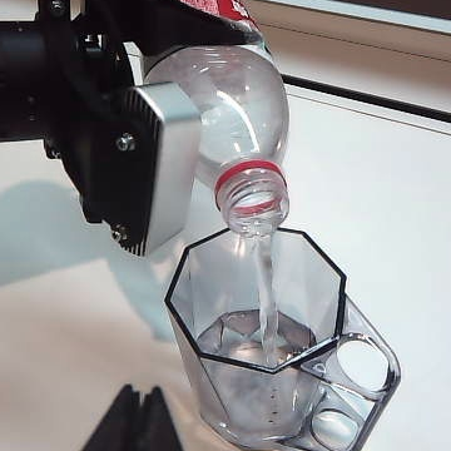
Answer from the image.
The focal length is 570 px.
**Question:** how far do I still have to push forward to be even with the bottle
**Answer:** about 16.3 cm

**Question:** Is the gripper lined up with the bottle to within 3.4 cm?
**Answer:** yes

